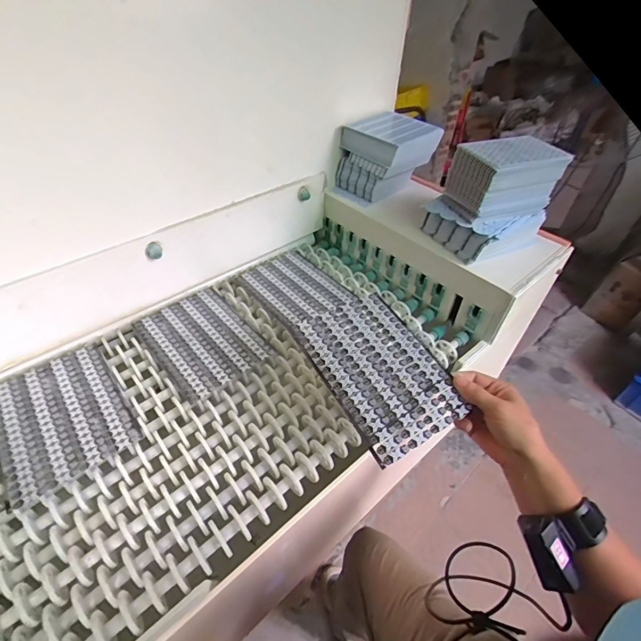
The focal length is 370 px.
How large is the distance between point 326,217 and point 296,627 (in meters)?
1.138

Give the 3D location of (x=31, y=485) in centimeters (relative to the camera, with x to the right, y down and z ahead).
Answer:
(-32.3, 18.4, 41.3)

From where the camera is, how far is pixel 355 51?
0.670m

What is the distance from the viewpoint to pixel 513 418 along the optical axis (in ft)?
1.300

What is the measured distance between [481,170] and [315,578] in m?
1.206

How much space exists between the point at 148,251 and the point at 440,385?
0.450m

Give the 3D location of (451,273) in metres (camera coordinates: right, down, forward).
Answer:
(0.206, -0.074, 0.580)

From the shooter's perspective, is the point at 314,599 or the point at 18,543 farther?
the point at 314,599

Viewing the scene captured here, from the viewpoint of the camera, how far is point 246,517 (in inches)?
16.09

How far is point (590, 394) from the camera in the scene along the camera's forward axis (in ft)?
5.359

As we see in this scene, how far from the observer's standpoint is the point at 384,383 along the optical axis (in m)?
0.423

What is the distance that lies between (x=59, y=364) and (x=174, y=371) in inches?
6.62

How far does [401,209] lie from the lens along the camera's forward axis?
70.1cm

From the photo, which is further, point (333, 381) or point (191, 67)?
point (191, 67)

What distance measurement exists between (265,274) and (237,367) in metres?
0.218

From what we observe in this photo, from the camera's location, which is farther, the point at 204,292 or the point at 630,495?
the point at 630,495

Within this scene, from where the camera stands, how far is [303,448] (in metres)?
0.479

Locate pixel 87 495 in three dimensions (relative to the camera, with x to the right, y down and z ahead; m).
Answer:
(-0.265, 0.199, 0.420)

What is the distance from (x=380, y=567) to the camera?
2.149 ft

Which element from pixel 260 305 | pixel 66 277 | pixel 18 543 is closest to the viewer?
pixel 18 543

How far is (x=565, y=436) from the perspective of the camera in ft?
5.136

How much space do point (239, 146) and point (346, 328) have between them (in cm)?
35.4

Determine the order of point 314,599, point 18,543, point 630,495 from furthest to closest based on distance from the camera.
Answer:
point 630,495, point 314,599, point 18,543
